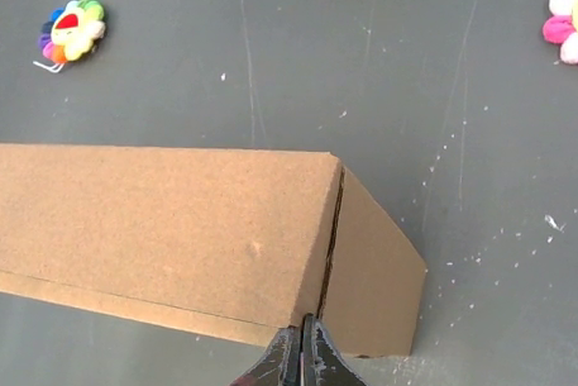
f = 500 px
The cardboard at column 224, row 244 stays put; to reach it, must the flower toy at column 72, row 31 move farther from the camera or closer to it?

closer

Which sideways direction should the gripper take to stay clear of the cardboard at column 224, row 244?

right

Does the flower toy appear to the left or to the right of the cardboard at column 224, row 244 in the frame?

left

